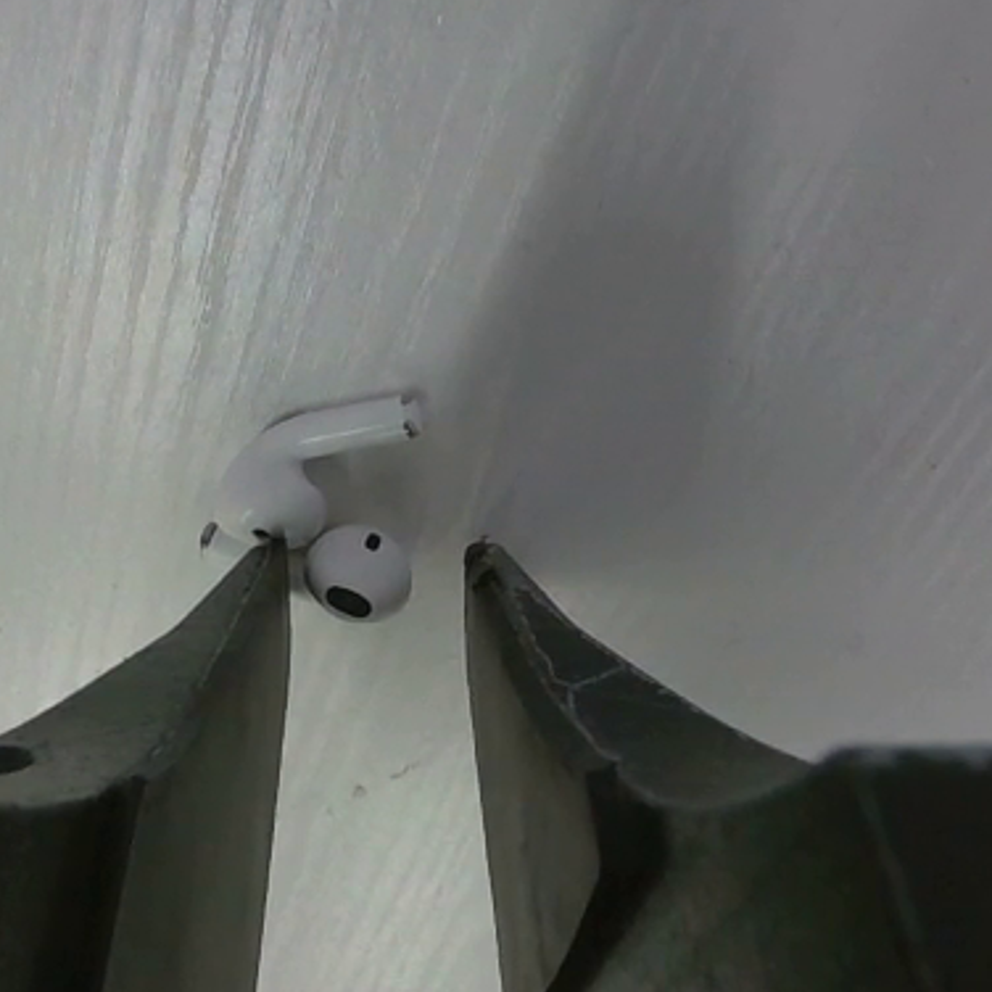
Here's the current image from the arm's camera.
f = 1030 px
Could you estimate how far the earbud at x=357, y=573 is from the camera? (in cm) ~14.6cm
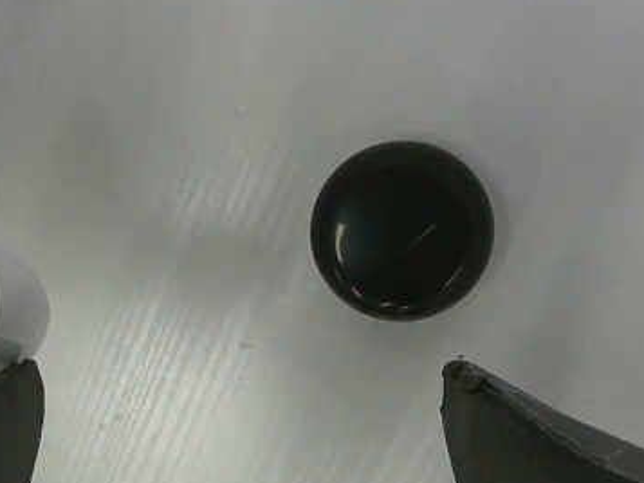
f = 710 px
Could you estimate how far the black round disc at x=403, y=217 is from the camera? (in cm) ~18.5cm
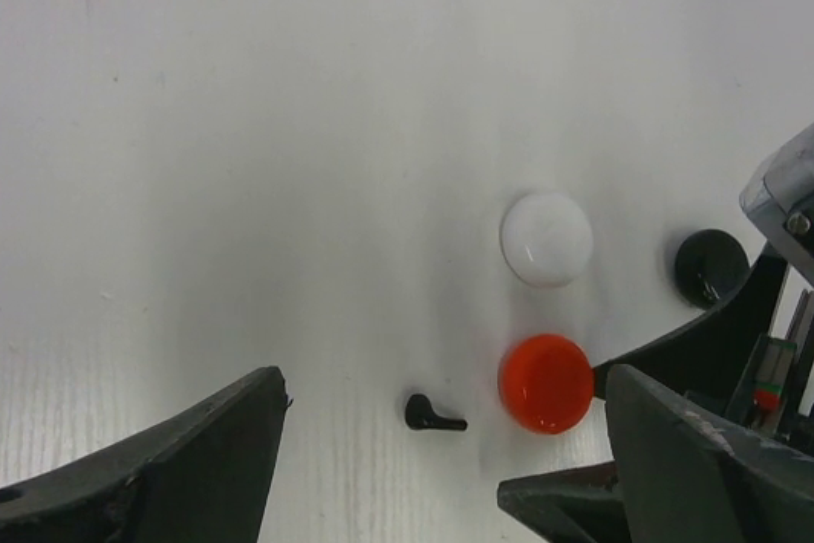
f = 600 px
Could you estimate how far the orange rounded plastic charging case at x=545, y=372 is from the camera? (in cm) ~28.7cm
